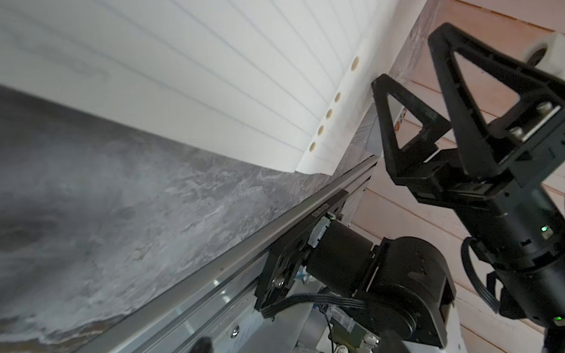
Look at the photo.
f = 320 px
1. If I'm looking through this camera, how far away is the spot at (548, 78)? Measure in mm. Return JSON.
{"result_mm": 165}
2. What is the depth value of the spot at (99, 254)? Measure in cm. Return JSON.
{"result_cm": 10.6}
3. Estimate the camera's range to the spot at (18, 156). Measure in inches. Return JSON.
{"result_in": 2.8}
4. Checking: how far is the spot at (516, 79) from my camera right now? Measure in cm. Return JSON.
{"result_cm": 17.2}
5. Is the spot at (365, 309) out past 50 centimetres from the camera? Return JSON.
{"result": false}
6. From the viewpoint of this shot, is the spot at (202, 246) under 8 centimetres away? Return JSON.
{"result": false}
